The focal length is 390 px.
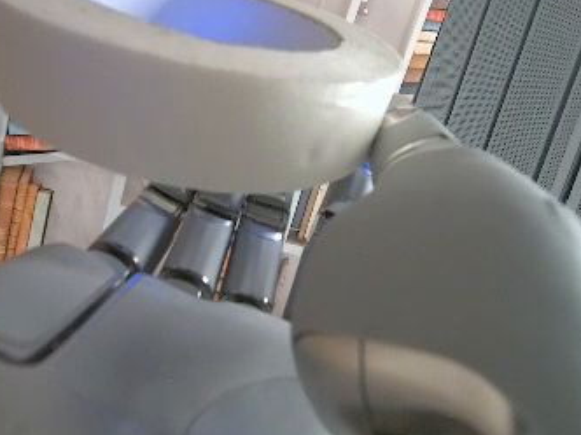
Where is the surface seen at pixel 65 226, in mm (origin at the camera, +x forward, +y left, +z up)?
(542, 327, -11)

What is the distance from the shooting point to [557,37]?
1291 millimetres

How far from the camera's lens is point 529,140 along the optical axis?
4.236 ft

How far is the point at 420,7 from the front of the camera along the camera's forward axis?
0.722m

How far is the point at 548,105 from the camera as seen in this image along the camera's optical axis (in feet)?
4.160

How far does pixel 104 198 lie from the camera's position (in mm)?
555

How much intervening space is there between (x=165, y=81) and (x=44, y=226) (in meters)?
0.565

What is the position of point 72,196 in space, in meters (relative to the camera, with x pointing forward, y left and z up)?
(0.534, 0.312, 0.028)

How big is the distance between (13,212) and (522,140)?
4.589 ft

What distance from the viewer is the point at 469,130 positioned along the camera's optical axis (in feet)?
4.874

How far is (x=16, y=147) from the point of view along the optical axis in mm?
485

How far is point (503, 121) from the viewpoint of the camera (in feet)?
4.540

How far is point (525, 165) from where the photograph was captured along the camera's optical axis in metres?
1.281

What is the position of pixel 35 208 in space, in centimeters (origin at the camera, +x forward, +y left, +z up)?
(51.6, 35.5, 1.1)
